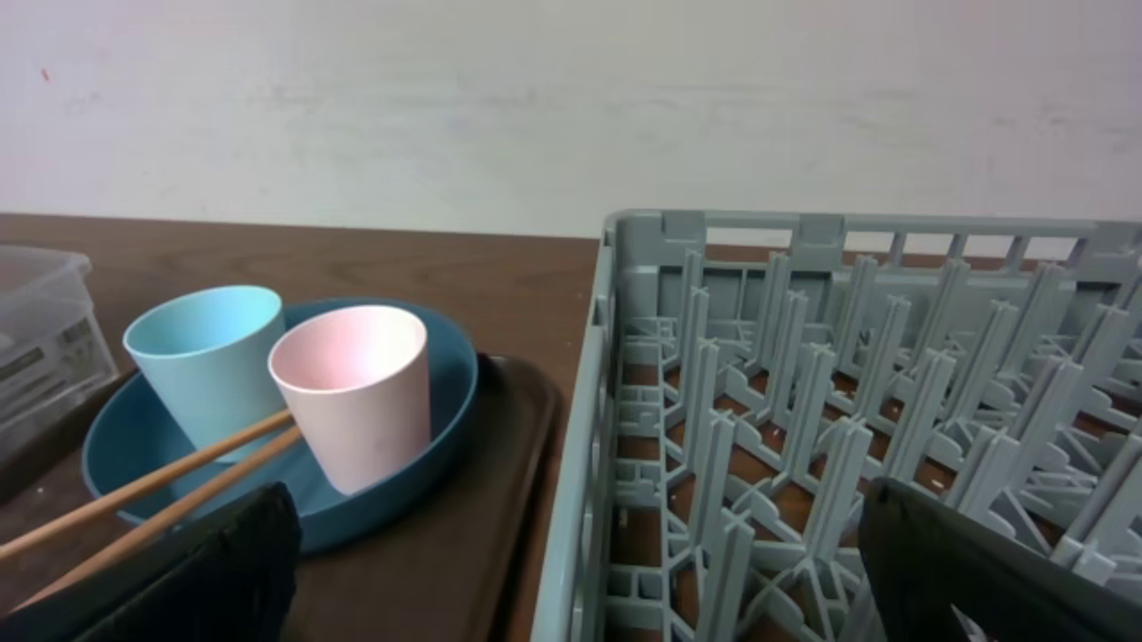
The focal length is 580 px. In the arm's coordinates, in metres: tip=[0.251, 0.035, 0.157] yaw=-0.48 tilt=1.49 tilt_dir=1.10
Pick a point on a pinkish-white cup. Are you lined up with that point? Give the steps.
Pinkish-white cup: at (350, 357)
Where the gripper would land, going straight down: below the picture
Offset right in the picture ≈ -0.122 m
Offset up in the picture ≈ 0.196 m
Picture right, in the arm's axes = (cos(yaw), sin(yaw)) = (cos(-0.48), sin(-0.48)) = (0.887, -0.462)
Picture up, in the arm's axes = (-sin(yaw), cos(yaw)) = (0.462, 0.887)
Move = offset right × picture right + offset up × picture up = -0.122 × (0.887, -0.462) + 0.196 × (0.462, 0.887) = (-0.018, 0.230) m
Goal = tip + move = (0.251, 0.035) + (-0.018, 0.230) = (0.233, 0.265) m
Distance to move = √((-0.018)² + 0.230²) = 0.231 m
Lined up (within 0.02 m)? 0.231 ≥ 0.02, so no
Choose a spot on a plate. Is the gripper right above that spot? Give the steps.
Plate: at (136, 439)
Where the gripper would land, going straight down: below the picture
Offset right in the picture ≈ -0.238 m
Offset up in the picture ≈ 0.170 m
Picture right, in the arm's axes = (cos(yaw), sin(yaw)) = (cos(-0.48), sin(-0.48)) = (0.887, -0.462)
Picture up, in the arm's axes = (-sin(yaw), cos(yaw)) = (0.462, 0.887)
Move = offset right × picture right + offset up × picture up = -0.238 × (0.887, -0.462) + 0.170 × (0.462, 0.887) = (-0.133, 0.261) m
Goal = tip + move = (0.251, 0.035) + (-0.133, 0.261) = (0.118, 0.296) m
Distance to move = √((-0.133)² + 0.261²) = 0.293 m
Lined up (within 0.02 m)? 0.293 ≥ 0.02, so no
